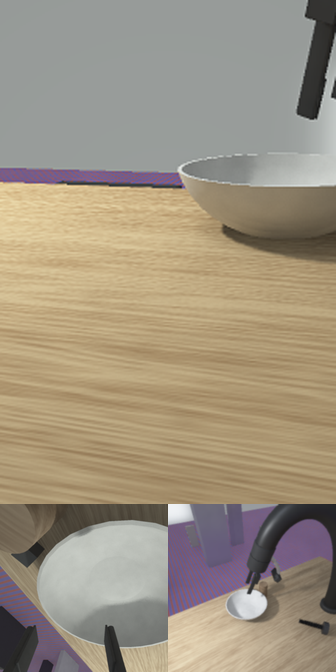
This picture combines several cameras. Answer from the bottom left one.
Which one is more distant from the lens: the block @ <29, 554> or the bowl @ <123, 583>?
the bowl
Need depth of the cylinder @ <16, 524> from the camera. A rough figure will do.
0.08 m
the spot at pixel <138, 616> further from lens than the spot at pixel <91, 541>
yes
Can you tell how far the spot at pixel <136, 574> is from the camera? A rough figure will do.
0.17 m
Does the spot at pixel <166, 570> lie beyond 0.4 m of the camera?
no
